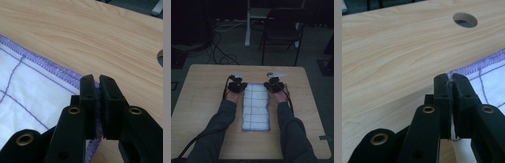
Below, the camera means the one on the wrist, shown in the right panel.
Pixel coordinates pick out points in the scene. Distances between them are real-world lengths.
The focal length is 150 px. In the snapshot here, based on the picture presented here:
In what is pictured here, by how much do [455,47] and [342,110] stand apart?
0.18m

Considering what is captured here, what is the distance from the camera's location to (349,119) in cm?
16.5

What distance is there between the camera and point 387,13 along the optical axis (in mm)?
275

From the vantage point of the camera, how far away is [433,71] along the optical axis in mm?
208

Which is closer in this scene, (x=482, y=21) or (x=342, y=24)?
(x=342, y=24)

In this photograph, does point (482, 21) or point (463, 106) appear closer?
point (463, 106)

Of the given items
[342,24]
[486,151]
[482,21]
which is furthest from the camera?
[482,21]

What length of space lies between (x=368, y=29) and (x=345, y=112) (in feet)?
0.47

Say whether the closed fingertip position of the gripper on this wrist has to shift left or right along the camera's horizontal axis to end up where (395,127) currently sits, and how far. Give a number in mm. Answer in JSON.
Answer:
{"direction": "left", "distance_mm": 49}

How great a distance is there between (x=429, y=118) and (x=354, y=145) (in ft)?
0.40

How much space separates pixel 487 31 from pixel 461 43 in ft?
0.23

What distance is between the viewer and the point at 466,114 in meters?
0.07

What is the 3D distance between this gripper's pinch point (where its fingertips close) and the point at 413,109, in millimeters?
75

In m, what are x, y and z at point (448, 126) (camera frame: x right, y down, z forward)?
(0.014, 0.025, 0.080)

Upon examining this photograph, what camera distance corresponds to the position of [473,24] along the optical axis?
0.29 metres

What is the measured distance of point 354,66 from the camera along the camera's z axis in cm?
20.5

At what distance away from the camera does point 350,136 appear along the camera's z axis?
156mm

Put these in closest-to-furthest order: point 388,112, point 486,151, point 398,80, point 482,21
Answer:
point 486,151
point 388,112
point 398,80
point 482,21

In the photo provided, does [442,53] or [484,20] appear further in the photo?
[484,20]

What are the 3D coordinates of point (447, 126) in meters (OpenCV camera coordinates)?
(0.013, 0.025, 0.081)

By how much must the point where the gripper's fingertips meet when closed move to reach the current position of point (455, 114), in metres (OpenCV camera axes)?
(-0.001, 0.011, -0.029)

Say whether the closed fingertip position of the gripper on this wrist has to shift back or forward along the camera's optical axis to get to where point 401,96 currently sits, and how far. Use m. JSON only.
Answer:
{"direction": "forward", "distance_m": 0.072}

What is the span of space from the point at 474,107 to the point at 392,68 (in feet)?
0.51

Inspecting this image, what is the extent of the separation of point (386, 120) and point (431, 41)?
14.3 centimetres

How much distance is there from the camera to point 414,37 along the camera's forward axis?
0.802 feet

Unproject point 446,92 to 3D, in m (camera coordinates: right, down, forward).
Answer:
(0.013, 0.006, 0.083)

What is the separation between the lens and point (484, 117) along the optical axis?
0.206 ft
